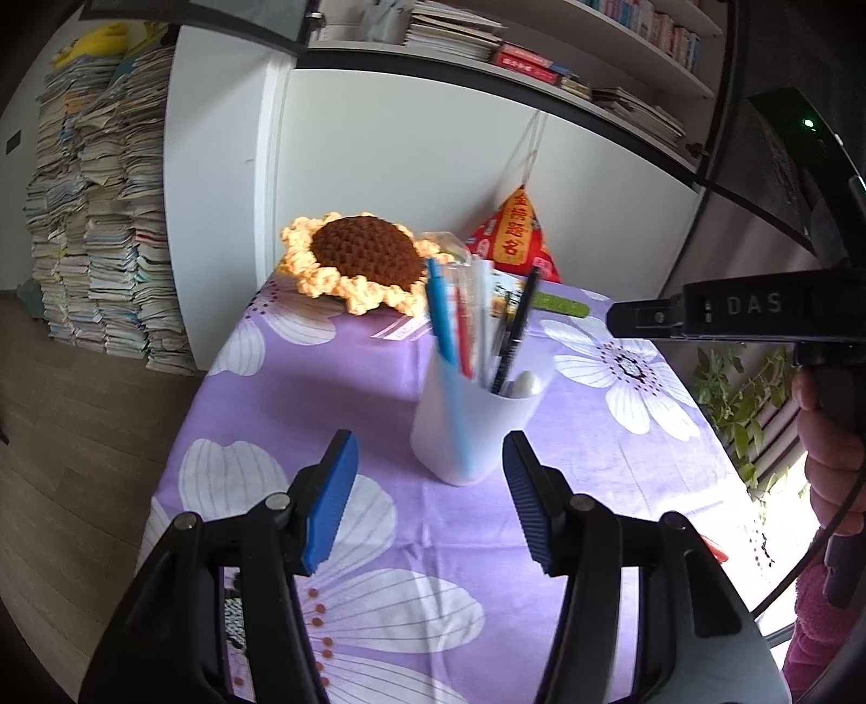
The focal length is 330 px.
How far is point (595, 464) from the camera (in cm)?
25.6
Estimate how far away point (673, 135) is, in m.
0.618
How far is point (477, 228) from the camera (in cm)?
67.7
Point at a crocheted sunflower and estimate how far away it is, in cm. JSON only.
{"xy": [365, 260], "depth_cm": 32.3}
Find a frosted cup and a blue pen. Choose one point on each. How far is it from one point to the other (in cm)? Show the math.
Frosted cup: pixel (461, 426), depth ≈ 18.3 cm
Blue pen: pixel (437, 299), depth ≈ 16.4 cm
Gap across the image ≈ 6.9 cm
Depth gap = 18.3 - 16.4 = 1.9 cm
Straight-line distance = sqrt(gap across the image^2 + depth gap^2) = sqrt(6.9^2 + 1.9^2) = 7.2 cm
